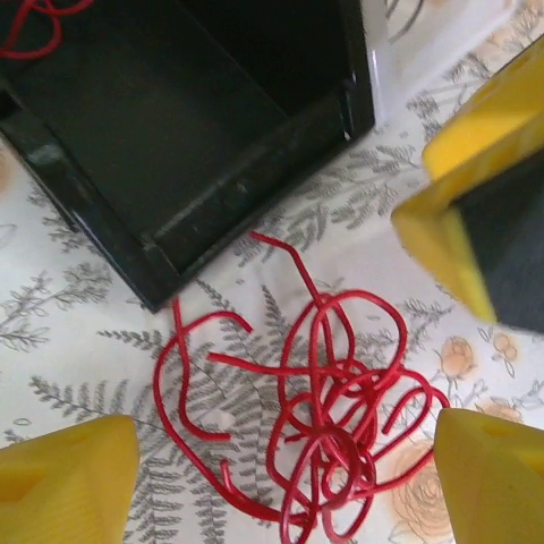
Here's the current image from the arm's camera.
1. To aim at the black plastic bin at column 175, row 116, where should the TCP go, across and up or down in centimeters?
Left by 4.8 centimetres / up by 4.9 centimetres
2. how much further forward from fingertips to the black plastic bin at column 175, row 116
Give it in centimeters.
14.0 centimetres
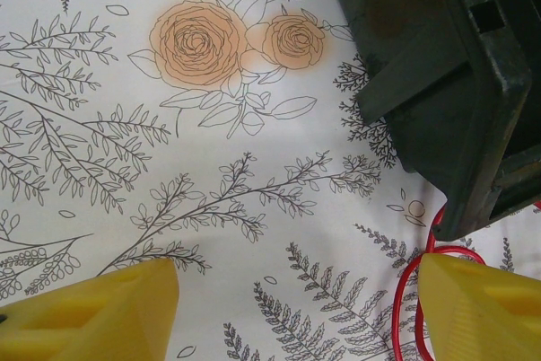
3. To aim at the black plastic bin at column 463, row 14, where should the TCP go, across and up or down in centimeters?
Right by 3.7 centimetres / up by 6.4 centimetres
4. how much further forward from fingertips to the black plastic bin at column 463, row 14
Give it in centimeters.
1.4 centimetres
